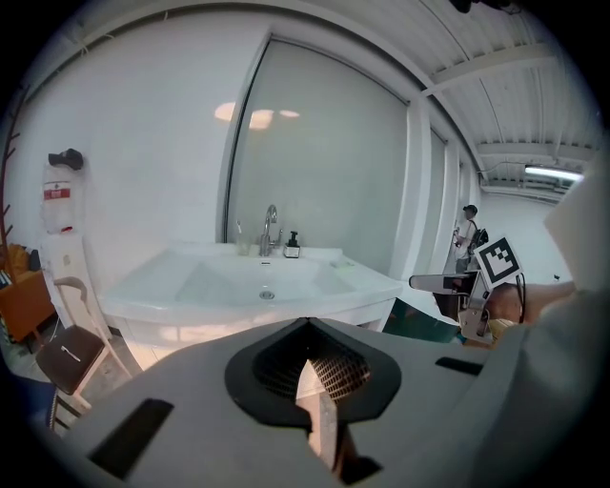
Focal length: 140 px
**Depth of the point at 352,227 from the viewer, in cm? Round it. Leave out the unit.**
113

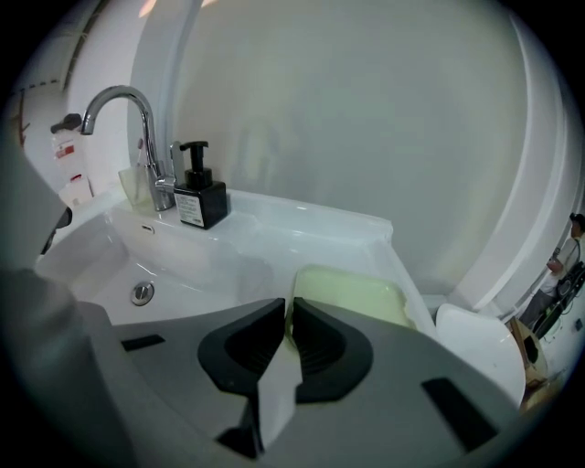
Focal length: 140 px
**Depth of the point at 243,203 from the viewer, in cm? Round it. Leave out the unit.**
27

